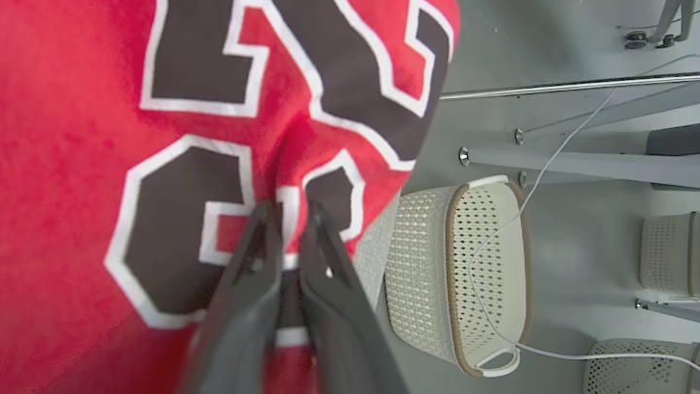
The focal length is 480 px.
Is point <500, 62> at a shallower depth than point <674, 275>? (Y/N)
Y
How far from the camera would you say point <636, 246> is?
1.86 m
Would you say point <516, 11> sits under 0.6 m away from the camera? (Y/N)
N
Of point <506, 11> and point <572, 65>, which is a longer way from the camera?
point <572, 65>
